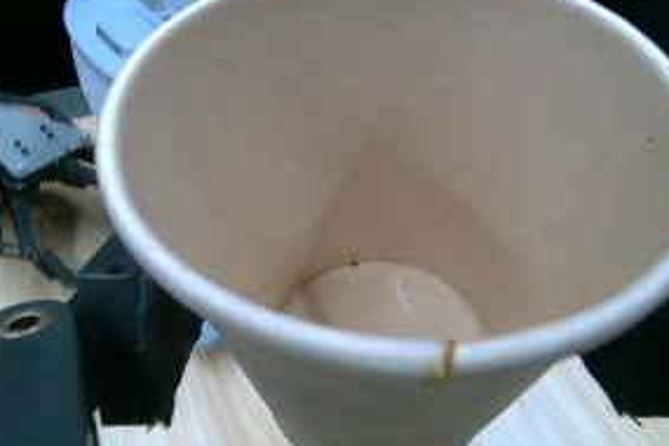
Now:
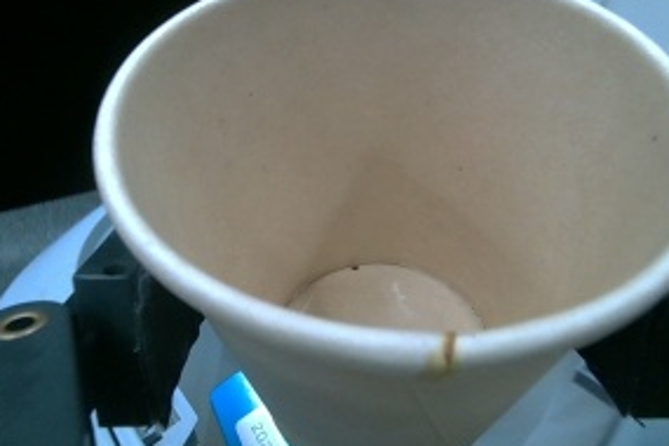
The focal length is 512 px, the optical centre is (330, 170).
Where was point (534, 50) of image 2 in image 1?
moved
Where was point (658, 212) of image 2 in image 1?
on the gripper
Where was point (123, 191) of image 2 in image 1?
on the gripper
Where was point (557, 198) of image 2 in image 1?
moved
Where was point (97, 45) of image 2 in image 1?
out of view
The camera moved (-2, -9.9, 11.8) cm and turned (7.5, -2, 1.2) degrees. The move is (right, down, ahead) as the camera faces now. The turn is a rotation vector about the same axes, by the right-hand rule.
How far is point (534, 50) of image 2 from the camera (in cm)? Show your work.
Match in image 1: it moved, so can't triangulate
Depth by eye: about 8.8 cm
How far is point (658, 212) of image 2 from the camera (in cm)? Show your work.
Match in image 1: it moves with the camera, so can't triangulate
Depth by eye: about 6.5 cm
